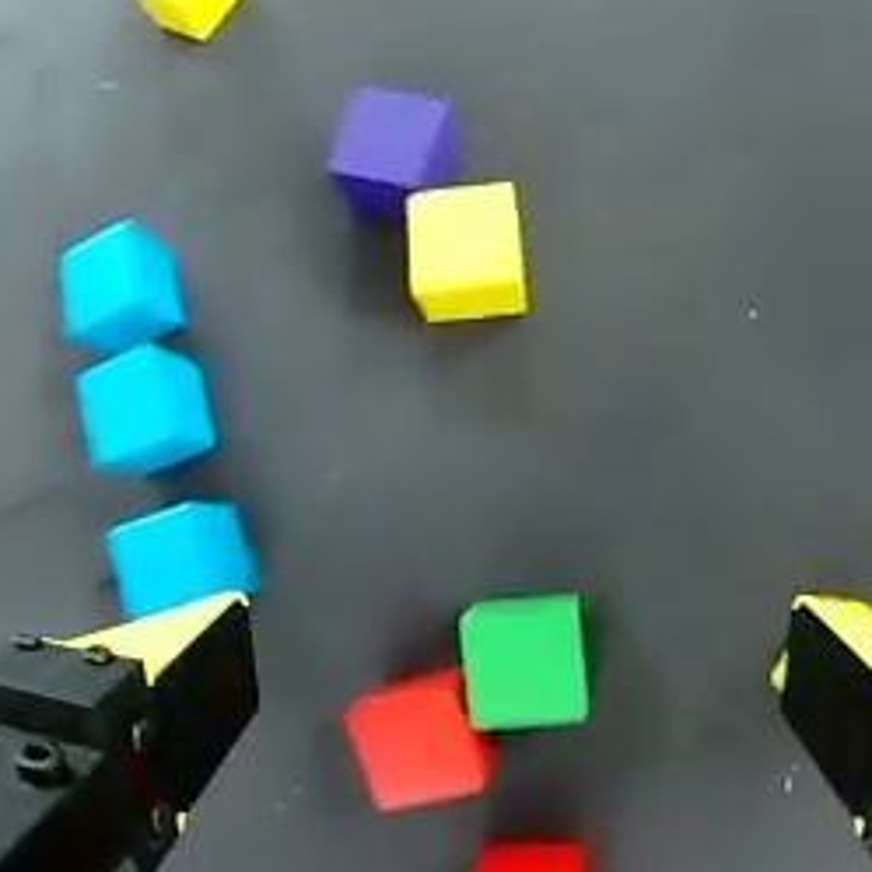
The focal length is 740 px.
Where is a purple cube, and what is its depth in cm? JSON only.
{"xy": [400, 138], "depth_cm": 21.1}
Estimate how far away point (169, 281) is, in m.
0.23
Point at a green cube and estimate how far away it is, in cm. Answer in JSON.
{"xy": [520, 639], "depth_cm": 17.6}
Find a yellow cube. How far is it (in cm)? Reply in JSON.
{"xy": [464, 232], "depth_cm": 20.3}
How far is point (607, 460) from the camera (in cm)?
21.5
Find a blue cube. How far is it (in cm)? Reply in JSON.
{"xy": [120, 278], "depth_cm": 20.8}
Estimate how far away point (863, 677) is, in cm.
8.0
